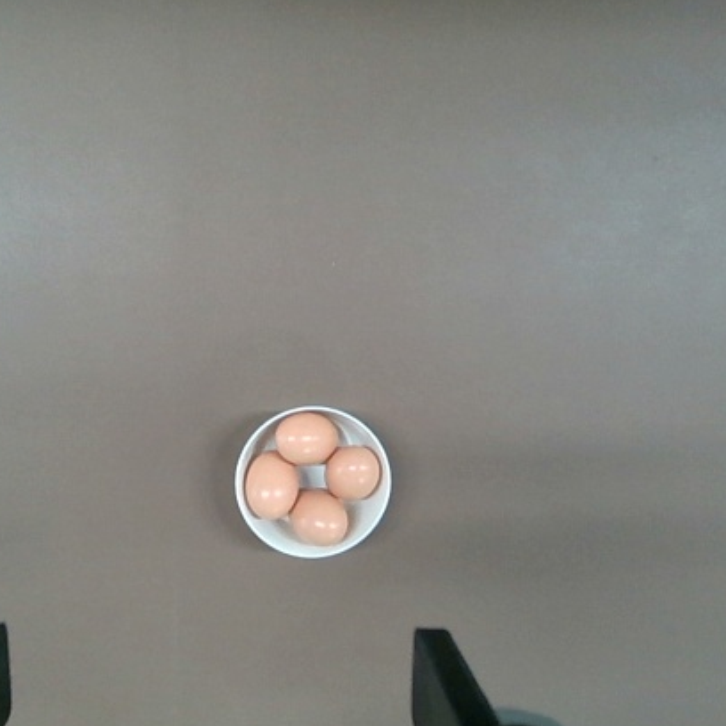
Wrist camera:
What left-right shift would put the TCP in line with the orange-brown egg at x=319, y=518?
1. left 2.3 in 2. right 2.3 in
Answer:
2
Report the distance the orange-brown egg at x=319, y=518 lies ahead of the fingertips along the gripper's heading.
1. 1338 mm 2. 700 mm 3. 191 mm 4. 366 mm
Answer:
4
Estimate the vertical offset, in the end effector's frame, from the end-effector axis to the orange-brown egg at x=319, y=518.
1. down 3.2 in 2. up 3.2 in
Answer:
1
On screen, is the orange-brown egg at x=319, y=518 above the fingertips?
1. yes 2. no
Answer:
1
